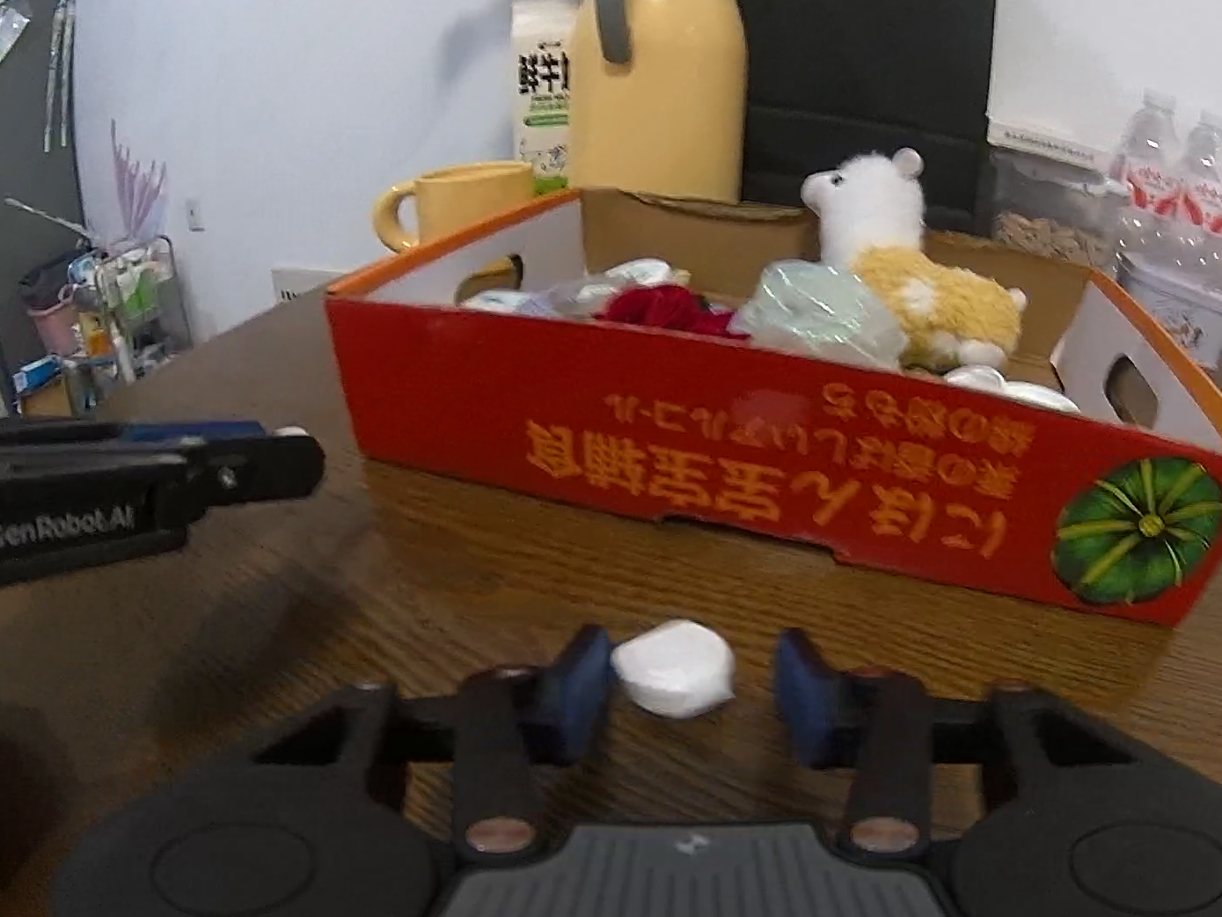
Is the x-value of the white bottle cap near <676, 669> larger than that of the yellow mug near <457, 196> in the image?
yes
Which side of centre would the box near <911, 474> appear on in a copy of this photo wrongly mirrored left-to-right twice, right or left?
right
Which statement about distance from the camera is true: the yellow mug near <457, 196> is nearer or the white bottle cap near <676, 669> is nearer?
the white bottle cap is nearer
If the yellow mug near <457, 196> and the white bottle cap near <676, 669> were slid sideways until both sat on one line of sight from the camera, which would block the view of the other, the white bottle cap near <676, 669> or the yellow mug near <457, 196>?
the white bottle cap
A scan reads the image's pixels row by row starting from the top. Which does it reach first, the yellow mug near <457, 196> or the yellow thermos jug near <657, 37>?
the yellow thermos jug
If the image is read out row by row starting from the top, is the yellow thermos jug near <657, 37> reached after the yellow mug near <457, 196>?
no
